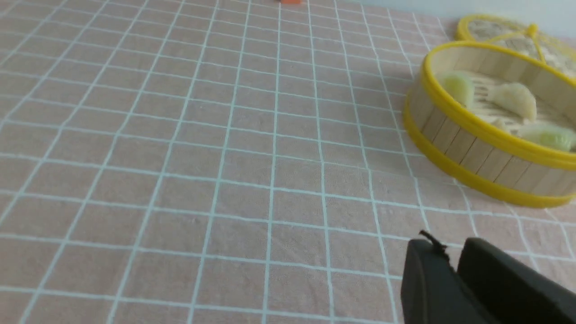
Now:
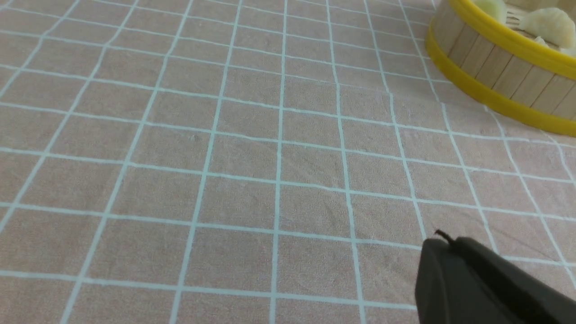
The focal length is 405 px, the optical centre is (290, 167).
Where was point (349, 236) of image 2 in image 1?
[328, 314]
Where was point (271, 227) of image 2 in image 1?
[260, 307]
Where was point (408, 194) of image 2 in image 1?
[382, 271]
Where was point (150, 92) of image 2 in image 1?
[156, 177]
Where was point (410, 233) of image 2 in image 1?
[382, 310]
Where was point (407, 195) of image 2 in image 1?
[381, 271]
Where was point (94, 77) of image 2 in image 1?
[107, 165]
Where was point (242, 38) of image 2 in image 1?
[238, 119]
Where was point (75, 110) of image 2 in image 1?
[91, 197]
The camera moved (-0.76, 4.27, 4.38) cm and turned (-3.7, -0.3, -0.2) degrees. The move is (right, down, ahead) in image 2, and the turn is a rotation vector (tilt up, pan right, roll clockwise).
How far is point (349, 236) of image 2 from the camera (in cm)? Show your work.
Same point in image 1: (328, 314)
Lens distortion: small
Corrected for the turn = (328, 314) rotated by (3.7, 0.3, 0.2) degrees = (329, 285)
Shift in y = 285 − 236 = 49 px
Pixels from centre = 285 − 167 = 118 px
Depth = (focal length × move down − pixels from centre × move ahead) ÷ shift = (405 × 4.27 − 118 × 4.38) ÷ 49 = (1729.35 − 516.84) ÷ 49 = 1212.51 ÷ 49 = 24.7 cm
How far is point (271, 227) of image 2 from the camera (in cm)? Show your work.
Same point in image 1: (260, 307)
Lens distortion: small
Corrected for the turn = (260, 307) rotated by (3.7, 0.3, 0.2) degrees = (262, 278)
Shift in y = 278 − 227 = 51 px
Pixels from centre = 278 − 167 = 111 px
Depth = (focal length × move down − pixels from centre × move ahead) ÷ shift = (405 × 4.27 − 111 × 4.38) ÷ 51 = (1729.35 − 486.18) ÷ 51 = 1243.17 ÷ 51 = 24.4 cm
